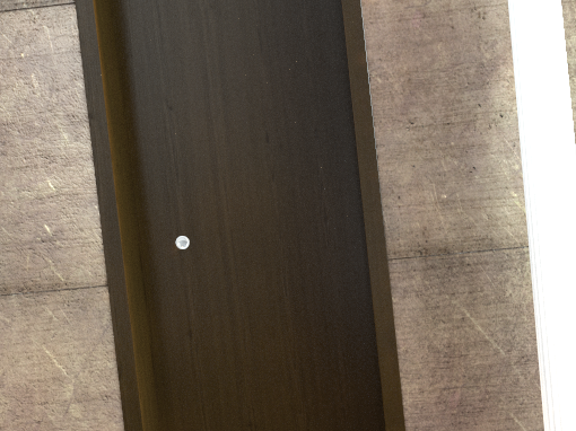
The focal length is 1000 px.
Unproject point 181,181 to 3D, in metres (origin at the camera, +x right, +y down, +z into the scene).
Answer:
(-0.40, -0.13, 3.76)

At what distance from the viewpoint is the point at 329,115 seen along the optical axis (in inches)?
145

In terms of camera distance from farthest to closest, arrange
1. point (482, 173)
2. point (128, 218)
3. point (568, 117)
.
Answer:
point (128, 218) → point (482, 173) → point (568, 117)

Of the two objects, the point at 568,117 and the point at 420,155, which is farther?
the point at 420,155

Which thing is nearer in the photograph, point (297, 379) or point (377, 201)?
point (377, 201)

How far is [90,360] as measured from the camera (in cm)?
363

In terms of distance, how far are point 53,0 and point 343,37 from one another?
104 centimetres

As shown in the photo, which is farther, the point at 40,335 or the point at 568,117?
the point at 40,335

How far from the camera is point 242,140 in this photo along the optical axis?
3722 millimetres

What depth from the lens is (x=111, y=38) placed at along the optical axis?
12.0 ft

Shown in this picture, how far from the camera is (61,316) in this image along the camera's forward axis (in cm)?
362

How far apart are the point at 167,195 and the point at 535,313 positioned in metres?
1.41

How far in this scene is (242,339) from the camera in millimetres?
3823

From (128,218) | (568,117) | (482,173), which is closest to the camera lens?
(568,117)

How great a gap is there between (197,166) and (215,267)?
39 cm

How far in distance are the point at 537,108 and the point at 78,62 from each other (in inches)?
62.0

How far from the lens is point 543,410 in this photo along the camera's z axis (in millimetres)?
3298

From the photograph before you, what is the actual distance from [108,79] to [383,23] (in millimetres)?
1001

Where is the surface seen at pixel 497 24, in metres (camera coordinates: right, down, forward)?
(0.71, -0.65, 3.36)

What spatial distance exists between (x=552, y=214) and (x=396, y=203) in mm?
567

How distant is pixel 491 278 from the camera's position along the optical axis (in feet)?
11.4

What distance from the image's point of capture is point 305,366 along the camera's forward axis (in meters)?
3.82

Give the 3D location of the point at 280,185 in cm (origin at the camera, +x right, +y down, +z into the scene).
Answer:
(-3, -11, 373)
